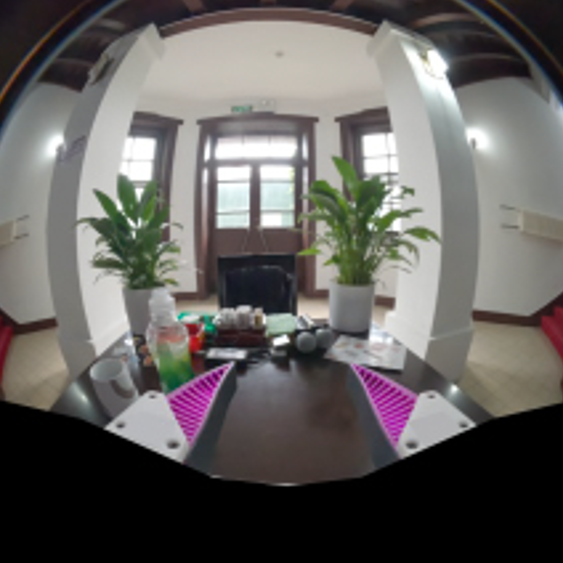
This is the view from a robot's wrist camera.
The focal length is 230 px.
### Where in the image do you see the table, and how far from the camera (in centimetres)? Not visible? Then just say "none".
(288, 404), 40 cm

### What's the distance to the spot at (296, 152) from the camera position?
The camera is separated from the spot at (296, 152) by 344 cm.

